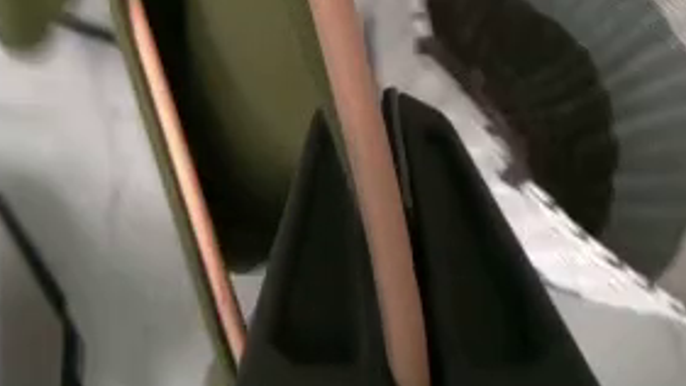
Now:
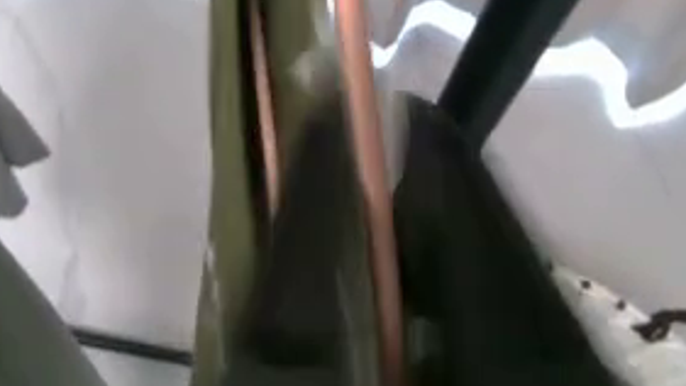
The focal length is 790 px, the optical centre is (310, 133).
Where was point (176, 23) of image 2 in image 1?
out of view
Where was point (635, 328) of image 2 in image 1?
out of view
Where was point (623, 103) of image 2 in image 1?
out of view
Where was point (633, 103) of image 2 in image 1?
out of view
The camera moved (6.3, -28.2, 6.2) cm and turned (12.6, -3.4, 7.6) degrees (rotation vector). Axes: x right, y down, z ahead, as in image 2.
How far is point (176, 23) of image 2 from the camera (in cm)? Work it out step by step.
Match in image 1: out of view, so can't triangulate
Depth: about 129.8 cm
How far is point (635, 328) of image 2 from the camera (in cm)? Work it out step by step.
Match in image 1: out of view, so can't triangulate
Depth: about 69.9 cm
